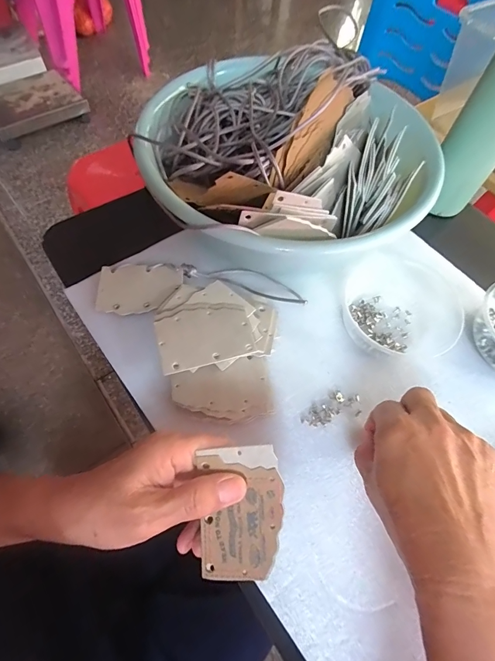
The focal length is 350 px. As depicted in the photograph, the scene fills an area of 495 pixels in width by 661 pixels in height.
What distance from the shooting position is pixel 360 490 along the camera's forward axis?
29.1 centimetres

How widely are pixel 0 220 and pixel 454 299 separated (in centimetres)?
165.5

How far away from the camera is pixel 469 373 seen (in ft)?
1.15

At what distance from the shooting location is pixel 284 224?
282 millimetres

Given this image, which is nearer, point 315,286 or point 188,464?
point 188,464

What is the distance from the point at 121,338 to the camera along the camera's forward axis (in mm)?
335

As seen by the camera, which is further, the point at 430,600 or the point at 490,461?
the point at 490,461

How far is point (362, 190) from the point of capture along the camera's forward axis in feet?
1.15

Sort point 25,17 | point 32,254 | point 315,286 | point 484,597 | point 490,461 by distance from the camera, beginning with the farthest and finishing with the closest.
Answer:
point 25,17 > point 32,254 > point 315,286 > point 490,461 > point 484,597

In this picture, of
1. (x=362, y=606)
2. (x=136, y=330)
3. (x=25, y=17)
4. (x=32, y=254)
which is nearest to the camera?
(x=362, y=606)

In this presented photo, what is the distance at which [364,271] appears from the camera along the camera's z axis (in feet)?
1.23

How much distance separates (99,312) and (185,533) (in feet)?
0.71

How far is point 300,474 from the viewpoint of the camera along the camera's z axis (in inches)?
11.56

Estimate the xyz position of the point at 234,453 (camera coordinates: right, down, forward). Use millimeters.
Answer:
(-8, 81, 230)

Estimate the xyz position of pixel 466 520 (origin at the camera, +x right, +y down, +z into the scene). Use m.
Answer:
(0.121, 0.105, 0.195)

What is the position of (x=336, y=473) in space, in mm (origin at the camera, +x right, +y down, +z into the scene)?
(75, 120, 296)

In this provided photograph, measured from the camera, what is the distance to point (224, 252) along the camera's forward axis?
1.271ft

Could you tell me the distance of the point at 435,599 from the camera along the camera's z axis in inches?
6.94

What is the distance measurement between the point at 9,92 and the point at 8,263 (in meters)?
0.88

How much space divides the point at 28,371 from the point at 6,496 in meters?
0.99

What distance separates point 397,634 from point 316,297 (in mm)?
281

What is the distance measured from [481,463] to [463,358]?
0.540 ft
